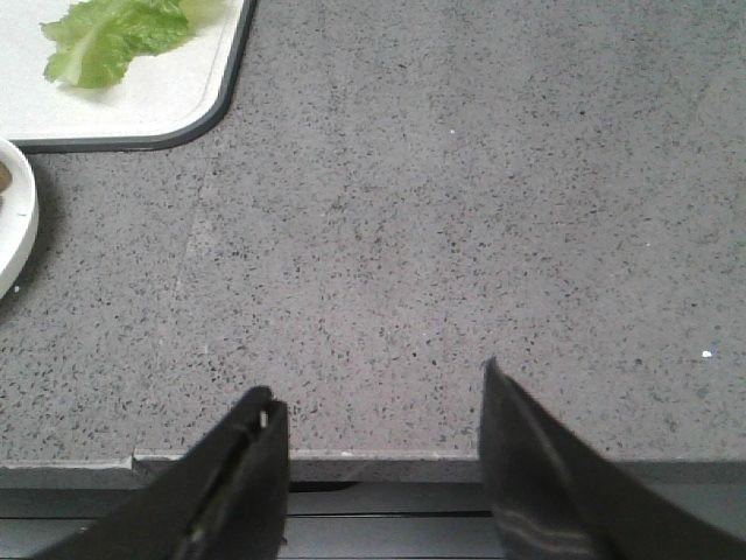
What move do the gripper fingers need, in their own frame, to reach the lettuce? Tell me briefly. You'd move 19.4 cm left, 8.1 cm up and 34.0 cm forward.
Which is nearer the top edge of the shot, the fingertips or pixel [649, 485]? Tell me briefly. The fingertips are closer to the top edge than pixel [649, 485].
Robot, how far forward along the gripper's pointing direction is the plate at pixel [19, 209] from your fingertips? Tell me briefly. 22.5 cm along the approach axis.
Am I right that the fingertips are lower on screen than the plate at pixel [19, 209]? Yes.
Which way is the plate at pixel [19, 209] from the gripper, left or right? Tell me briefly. For the plate at pixel [19, 209], it's left.
